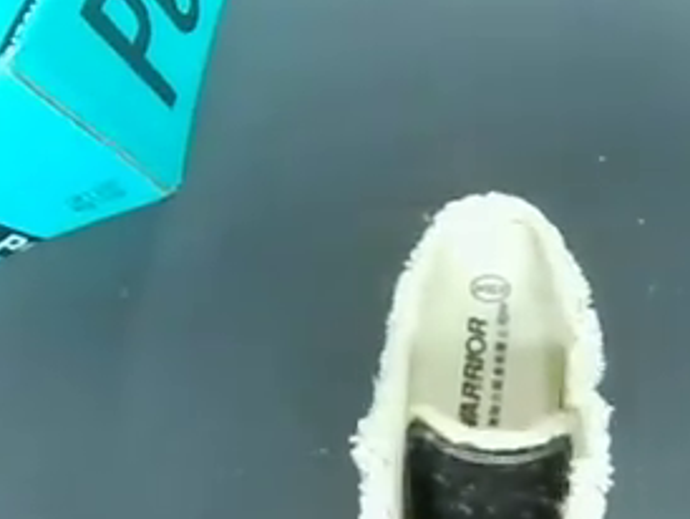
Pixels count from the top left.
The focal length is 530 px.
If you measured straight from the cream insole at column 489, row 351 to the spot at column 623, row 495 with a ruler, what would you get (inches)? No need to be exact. Looks like 4 in.
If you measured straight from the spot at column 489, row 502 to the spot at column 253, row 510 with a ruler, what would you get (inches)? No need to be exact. Looks like 6 in.
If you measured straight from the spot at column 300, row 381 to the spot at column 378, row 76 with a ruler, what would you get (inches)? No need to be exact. Looks like 7 in.
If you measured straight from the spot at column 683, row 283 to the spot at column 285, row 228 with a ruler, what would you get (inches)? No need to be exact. Looks like 8 in.
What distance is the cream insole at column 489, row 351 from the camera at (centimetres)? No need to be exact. 21 cm from the camera.
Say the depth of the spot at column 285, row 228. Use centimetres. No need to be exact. Somewhere near 29 cm.
